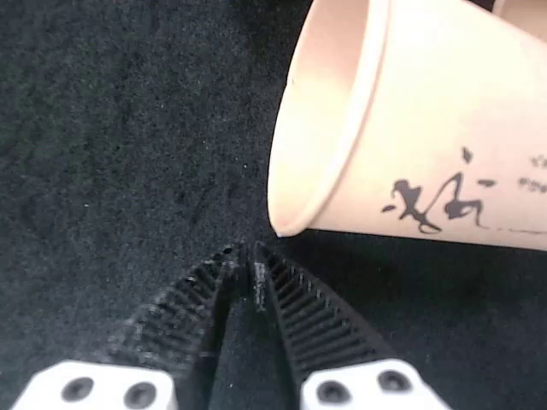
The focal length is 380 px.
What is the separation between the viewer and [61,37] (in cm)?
14.3

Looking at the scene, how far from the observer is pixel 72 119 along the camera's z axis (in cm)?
14.0

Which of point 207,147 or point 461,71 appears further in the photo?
point 207,147

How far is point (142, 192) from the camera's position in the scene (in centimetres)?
13.9

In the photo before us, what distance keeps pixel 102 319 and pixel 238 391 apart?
5.3 cm

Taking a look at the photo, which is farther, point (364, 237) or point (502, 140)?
point (364, 237)

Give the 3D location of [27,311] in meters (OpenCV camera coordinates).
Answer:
(-0.087, 0.036, 0.132)

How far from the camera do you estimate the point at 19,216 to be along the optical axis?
0.135 metres

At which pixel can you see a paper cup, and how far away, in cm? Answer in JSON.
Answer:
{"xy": [410, 128], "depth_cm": 7.1}

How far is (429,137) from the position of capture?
72 millimetres

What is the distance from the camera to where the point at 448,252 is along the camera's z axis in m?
0.145

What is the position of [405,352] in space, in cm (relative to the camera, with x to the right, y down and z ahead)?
(4.4, 5.3, 14.0)

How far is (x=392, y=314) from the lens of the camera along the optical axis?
0.141 meters

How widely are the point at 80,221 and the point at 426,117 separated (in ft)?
0.392

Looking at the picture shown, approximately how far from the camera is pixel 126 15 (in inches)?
5.74

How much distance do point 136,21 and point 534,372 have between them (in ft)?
0.652
